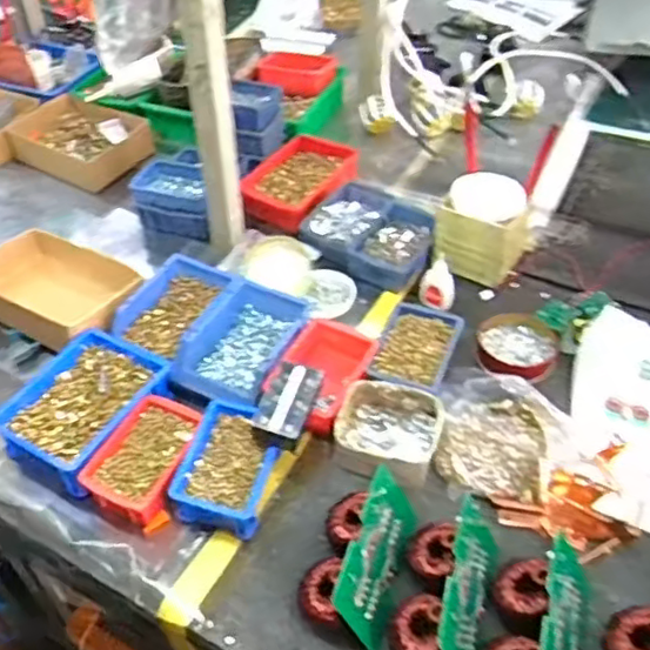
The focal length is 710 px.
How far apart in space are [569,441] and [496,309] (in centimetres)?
26.5

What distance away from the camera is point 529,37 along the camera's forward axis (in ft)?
5.398

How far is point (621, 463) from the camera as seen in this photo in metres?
0.857

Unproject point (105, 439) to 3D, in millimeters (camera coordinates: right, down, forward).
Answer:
(-270, 139, 845)

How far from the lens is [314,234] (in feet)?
3.728

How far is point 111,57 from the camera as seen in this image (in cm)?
80.0

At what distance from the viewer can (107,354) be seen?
0.940m

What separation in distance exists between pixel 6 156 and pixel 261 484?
0.920 meters

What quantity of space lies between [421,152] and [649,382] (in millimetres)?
584

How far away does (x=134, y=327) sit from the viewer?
0.998 m

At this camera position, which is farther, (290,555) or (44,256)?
(44,256)

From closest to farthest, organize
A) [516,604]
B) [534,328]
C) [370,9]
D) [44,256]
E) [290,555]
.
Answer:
[516,604] < [290,555] < [534,328] < [44,256] < [370,9]

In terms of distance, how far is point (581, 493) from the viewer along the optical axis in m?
0.850

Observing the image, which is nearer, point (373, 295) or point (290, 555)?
point (290, 555)

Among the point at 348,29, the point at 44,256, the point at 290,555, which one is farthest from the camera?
the point at 348,29

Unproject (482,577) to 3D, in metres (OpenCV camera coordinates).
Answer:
(0.152, 0.253, 0.751)

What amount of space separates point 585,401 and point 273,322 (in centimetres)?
41.0

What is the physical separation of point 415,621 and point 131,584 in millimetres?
302

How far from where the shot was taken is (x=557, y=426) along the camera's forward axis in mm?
876

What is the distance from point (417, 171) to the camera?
1311 mm

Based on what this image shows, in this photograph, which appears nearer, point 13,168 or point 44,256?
point 44,256

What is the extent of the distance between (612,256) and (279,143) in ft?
1.909

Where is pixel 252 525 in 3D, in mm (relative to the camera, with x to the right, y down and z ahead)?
(-86, 226, 805)
